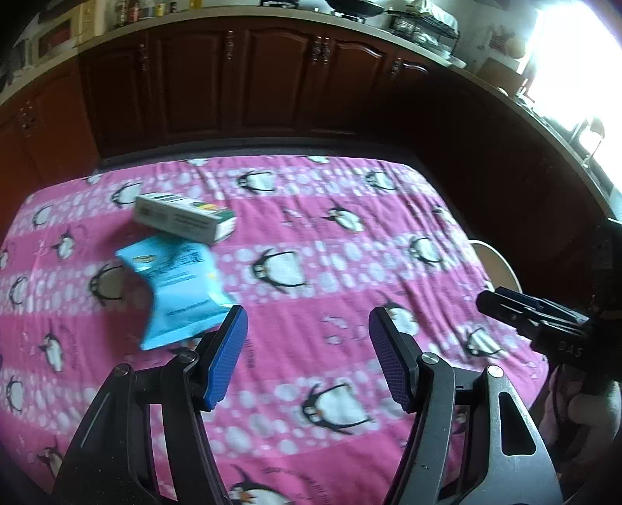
3D dist the white bucket seen at 496,264 to the point at 423,75	1190 mm
3D dist the pink penguin-print table cloth seen at 311,272 to the light blue wrapper seen at 180,289	130 mm
3D dist the point at 266,137 to the point at 297,431	1300 mm
3D dist the point at 343,202 to the point at 163,188	243 mm
3D dist the point at 175,305 to the point at 469,349	296 mm
